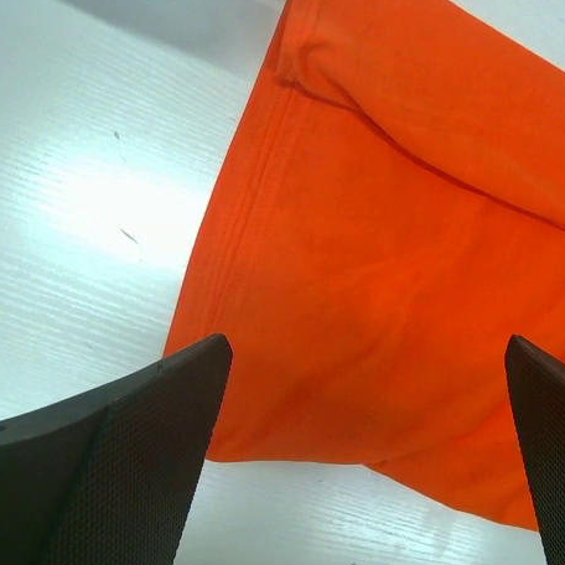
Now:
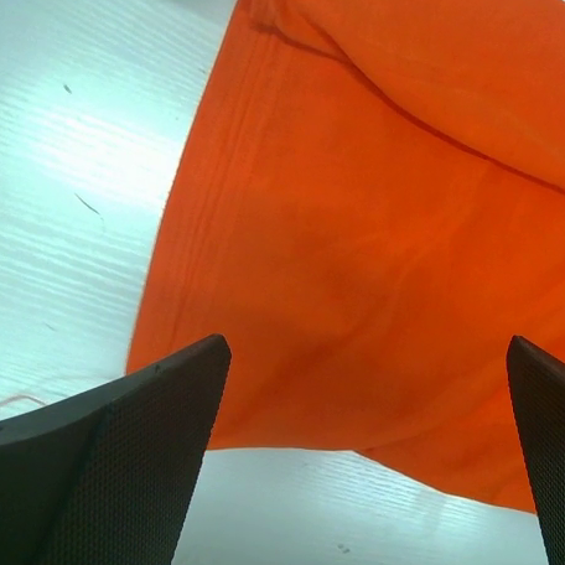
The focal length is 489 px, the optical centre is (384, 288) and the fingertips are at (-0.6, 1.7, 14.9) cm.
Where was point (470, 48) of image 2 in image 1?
[465, 100]
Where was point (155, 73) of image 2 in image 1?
[192, 122]
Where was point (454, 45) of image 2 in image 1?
[451, 97]
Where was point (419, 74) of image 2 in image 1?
[421, 122]
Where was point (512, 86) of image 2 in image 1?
[503, 131]
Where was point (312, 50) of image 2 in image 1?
[329, 101]
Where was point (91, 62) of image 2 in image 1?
[137, 112]
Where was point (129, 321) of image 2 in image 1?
[160, 341]
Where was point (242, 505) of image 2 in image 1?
[258, 522]
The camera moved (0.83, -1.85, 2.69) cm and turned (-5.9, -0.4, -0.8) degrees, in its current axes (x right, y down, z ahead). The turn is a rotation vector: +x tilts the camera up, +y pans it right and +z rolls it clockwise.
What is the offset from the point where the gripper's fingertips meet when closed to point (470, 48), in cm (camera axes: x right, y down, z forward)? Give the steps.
In image 1: (465, 100)
Lens distortion: small
With the camera's turn undone = (465, 100) rotated by (5.9, 0.4, 0.8) degrees = (476, 41)
Shift in y = 41 − 48 = -7 px, too small to triangulate
Estimated depth ≈ 29.4 cm
Right of the camera = (x − centre x) × depth ÷ focal length = (470 − 384) × 29.4 ÷ 489 = 5.2 cm
Down from the camera = (y − centre y) × depth ÷ focal length = (48 − 288) × 29.4 ÷ 489 = -14.4 cm
Offset = (right, down, depth) − fingertips = (5.2, -14.4, 29.4) − (-0.6, 1.7, 14.9) = (5.8, -16.1, 14.5) cm
Between the fingers? no
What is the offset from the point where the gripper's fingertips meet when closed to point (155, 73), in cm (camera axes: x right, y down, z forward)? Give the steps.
In image 1: (192, 122)
Lens distortion: small
With the camera's turn undone = (192, 122) rotated by (5.9, 0.4, 0.8) degrees = (191, 61)
Shift in x = 191 − 155 = 36 px
Pixels from centre = 191 − 384 = -193 px
Depth = (focal length × move right − pixels from centre × move ahead) ÷ shift = (489 × 0.83 − (-193) × 2.69) ÷ 36 = (405.87 − (-519.17)) ÷ 36 = 925.04 ÷ 36 = 25.7 cm
Right of the camera ≈ -12.2 cm
Down from the camera ≈ -11.4 cm
Offset = (right, down, depth) − fingertips = (-12.2, -11.4, 25.7) − (-0.6, 1.7, 14.9) = (-11.6, -13.1, 10.8) cm
Between the fingers? no
